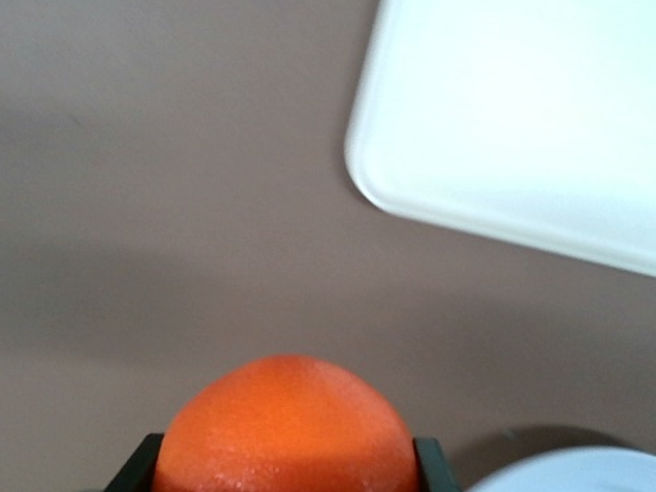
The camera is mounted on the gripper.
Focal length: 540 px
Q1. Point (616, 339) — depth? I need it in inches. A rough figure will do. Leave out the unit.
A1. 14

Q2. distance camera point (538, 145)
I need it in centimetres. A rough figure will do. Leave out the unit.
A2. 31

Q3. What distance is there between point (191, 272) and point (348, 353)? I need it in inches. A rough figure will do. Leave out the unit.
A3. 4

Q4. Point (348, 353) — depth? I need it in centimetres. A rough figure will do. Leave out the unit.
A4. 35

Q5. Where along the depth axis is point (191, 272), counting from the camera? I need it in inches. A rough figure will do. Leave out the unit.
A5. 13

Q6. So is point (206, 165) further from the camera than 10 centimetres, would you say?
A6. yes

